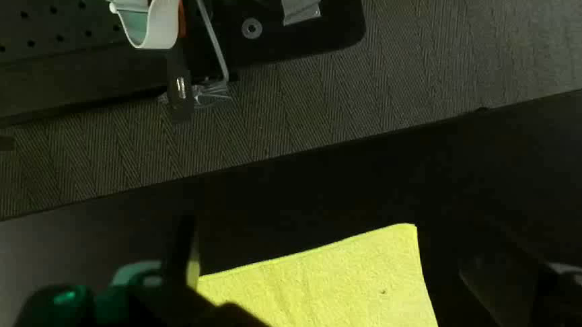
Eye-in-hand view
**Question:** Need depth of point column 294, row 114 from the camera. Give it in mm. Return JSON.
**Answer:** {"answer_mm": 1336}

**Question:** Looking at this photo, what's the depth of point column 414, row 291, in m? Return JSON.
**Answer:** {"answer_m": 0.636}

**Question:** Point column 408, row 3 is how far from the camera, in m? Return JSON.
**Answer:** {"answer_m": 1.370}

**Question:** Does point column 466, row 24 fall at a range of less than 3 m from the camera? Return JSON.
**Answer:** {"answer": true}

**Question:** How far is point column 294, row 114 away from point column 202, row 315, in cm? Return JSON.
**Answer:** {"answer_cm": 125.2}

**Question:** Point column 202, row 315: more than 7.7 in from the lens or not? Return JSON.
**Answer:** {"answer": false}

